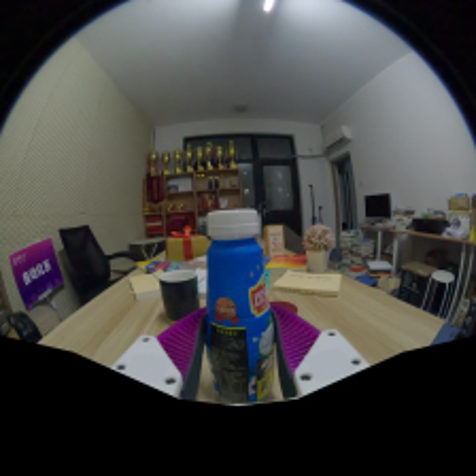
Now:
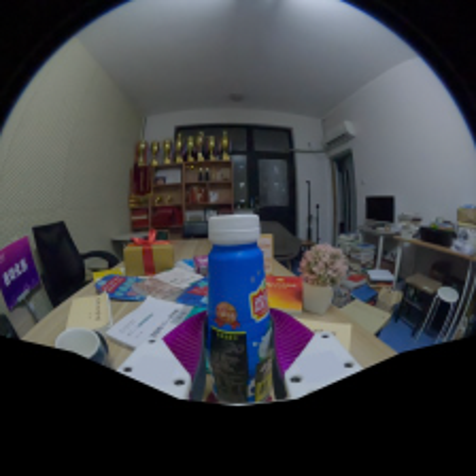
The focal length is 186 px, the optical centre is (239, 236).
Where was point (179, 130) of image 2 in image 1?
[187, 141]
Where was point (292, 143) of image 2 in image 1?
[294, 149]
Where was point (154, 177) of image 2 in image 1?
[166, 186]
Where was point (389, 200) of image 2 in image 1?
[385, 198]
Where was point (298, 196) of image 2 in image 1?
[302, 199]
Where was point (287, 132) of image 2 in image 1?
[289, 139]
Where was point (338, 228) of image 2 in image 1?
[341, 227]
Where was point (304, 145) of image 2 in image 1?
[306, 151]
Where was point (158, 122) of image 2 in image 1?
[167, 133]
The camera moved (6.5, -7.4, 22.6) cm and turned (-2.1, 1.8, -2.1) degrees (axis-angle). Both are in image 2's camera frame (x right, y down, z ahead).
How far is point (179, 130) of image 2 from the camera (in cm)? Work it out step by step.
Match in image 1: (187, 141)
Lens distortion: too large to triangulate
Depth by eye ~ 303.0 cm
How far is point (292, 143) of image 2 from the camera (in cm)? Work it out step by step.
Match in image 1: (294, 149)
Lens distortion: too large to triangulate
Depth by eye ~ 331.1 cm
